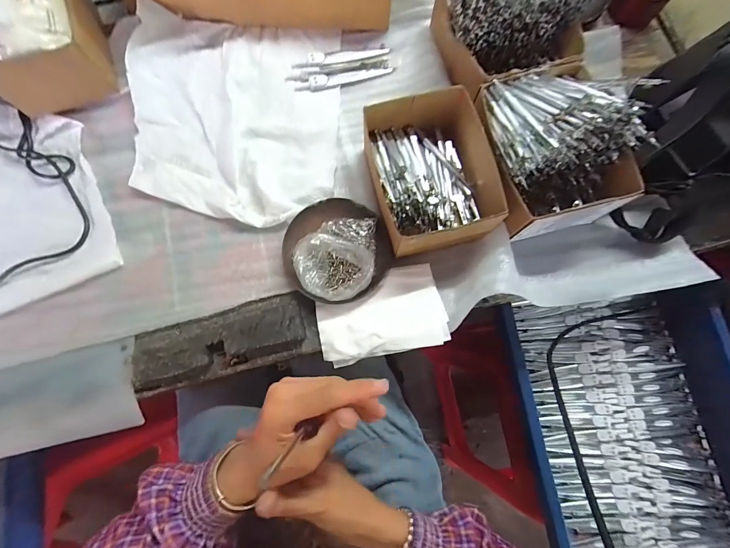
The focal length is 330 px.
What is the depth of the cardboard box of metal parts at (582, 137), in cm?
35.0
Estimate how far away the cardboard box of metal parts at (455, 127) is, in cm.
36.4
